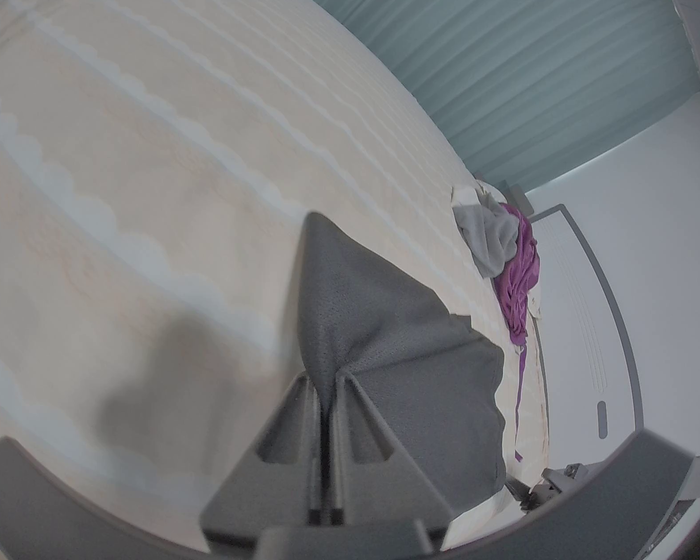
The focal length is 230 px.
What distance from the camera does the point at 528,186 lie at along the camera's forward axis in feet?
4.853

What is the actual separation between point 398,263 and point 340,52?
53.1cm

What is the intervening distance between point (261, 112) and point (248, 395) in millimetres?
193

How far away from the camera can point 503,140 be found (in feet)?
4.094

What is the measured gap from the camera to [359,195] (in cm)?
20.1

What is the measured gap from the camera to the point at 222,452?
7.4cm

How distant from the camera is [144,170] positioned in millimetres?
77

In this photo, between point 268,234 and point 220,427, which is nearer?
point 220,427

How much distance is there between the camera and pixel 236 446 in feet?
0.258

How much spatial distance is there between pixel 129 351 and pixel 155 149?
3.91 inches

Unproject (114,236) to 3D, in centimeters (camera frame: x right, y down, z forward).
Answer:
(-9.6, -1.6, 6.4)

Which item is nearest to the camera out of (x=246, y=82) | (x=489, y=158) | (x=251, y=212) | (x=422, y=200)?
(x=251, y=212)

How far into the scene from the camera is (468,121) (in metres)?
1.212

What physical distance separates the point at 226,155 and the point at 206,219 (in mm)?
48

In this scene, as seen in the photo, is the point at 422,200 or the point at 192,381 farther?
the point at 422,200

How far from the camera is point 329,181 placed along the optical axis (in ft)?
0.580

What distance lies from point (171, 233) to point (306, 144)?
0.135 metres

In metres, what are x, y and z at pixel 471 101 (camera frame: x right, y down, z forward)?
(0.791, -1.082, 1.097)

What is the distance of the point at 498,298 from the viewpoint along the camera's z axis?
1.681 ft

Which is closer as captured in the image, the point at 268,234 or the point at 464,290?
the point at 268,234

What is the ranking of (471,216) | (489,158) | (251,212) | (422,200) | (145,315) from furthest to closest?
(489,158) → (471,216) → (422,200) → (251,212) → (145,315)

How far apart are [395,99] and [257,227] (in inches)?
25.21

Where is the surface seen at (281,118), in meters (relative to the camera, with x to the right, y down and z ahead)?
(-0.055, -0.134, 0.159)
